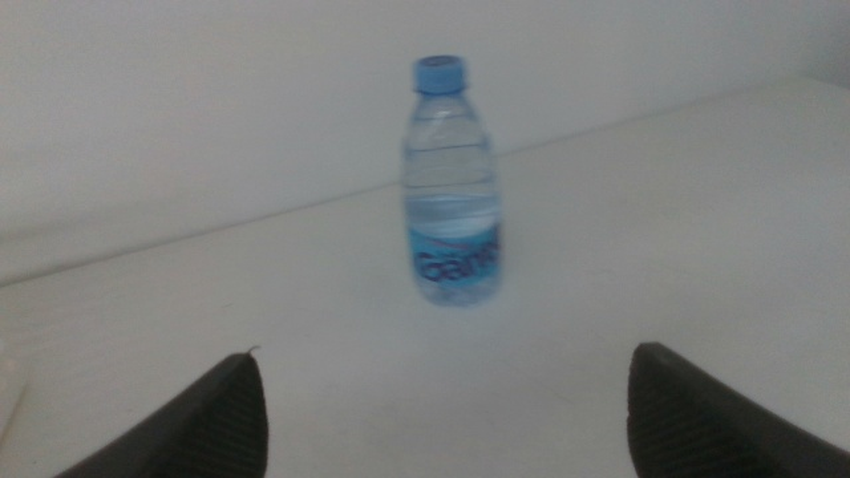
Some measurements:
> the bottle broader than 10 centimetres
No.
> So how far away from us is the bottle in this picture? A rough figure will do. Don't use digits.
Thirty-seven centimetres.
